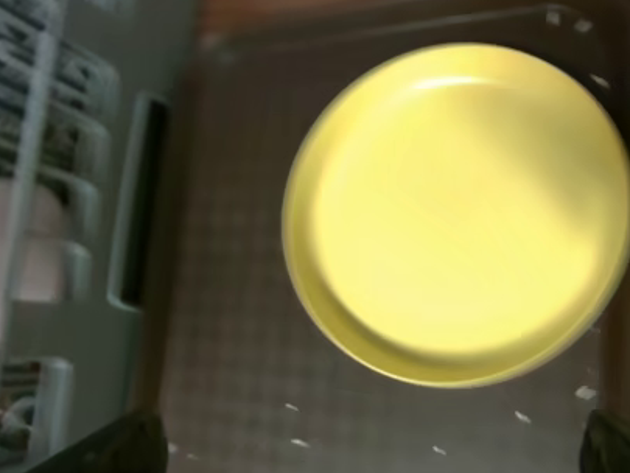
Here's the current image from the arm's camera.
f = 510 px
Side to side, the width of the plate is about 18.7 cm.
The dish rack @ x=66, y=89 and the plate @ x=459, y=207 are 24.5 cm apart.
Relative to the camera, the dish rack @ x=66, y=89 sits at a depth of 30.1 cm.
